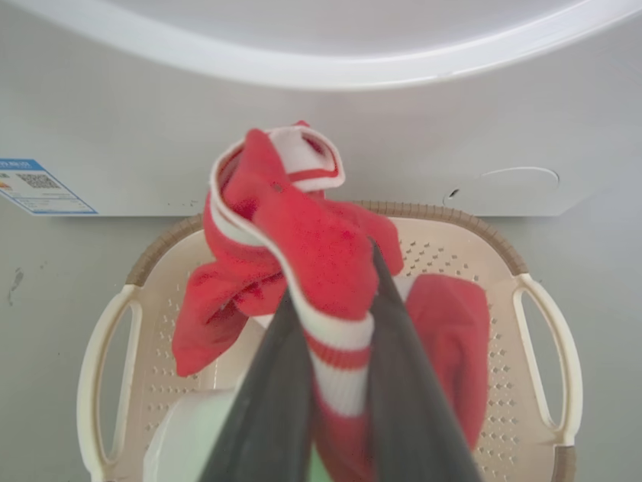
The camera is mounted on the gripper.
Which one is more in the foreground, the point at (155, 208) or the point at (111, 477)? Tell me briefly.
The point at (111, 477) is in front.
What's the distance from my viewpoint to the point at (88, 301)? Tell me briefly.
I'd say 41.7 centimeters.
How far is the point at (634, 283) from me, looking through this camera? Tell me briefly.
Around 44.5 centimeters.
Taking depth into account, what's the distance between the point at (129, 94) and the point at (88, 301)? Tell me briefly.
approx 26.1 centimeters
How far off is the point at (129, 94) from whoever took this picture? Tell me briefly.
25.2 centimeters, roughly.
